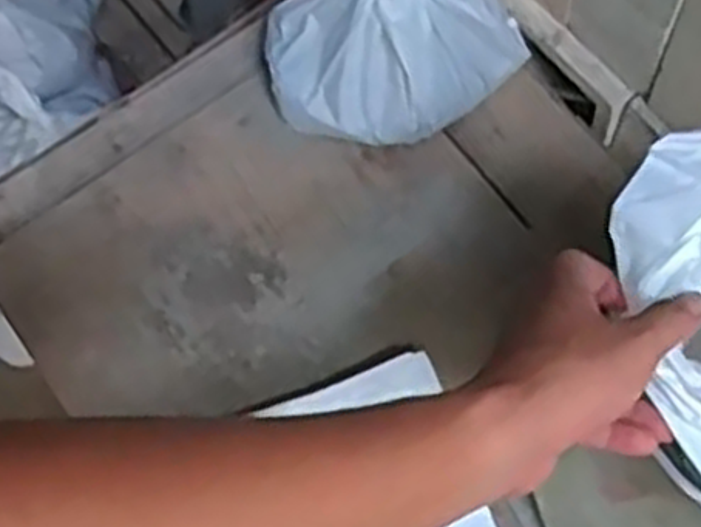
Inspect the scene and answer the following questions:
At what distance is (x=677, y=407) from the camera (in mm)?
564

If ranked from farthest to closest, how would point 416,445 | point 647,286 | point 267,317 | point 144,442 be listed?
point 267,317
point 647,286
point 416,445
point 144,442

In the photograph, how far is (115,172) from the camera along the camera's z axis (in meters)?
1.034

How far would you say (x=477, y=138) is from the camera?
1018 millimetres

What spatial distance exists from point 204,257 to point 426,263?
7.51 inches

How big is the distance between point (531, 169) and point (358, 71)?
175 millimetres

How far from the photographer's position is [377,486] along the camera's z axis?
43.2 cm

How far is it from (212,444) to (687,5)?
2.003 feet

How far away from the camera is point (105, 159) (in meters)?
1.037

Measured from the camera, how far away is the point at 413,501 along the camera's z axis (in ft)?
1.457

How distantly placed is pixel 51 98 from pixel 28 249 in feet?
2.049

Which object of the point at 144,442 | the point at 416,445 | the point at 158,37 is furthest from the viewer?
the point at 158,37

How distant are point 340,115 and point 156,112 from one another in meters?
0.178

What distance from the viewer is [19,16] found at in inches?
61.08

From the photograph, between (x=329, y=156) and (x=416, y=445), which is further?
(x=329, y=156)

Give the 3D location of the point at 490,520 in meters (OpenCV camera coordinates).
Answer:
(0.109, 0.200, 0.894)

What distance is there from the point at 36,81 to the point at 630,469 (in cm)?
102.7

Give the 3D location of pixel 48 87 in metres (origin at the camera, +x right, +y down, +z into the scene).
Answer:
(-0.406, -0.237, 1.552)

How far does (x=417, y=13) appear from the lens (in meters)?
0.921

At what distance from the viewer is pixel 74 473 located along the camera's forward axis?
1.183ft

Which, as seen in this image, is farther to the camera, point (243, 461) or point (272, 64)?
point (272, 64)

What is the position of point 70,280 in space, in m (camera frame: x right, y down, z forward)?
(-0.240, 0.014, 0.993)
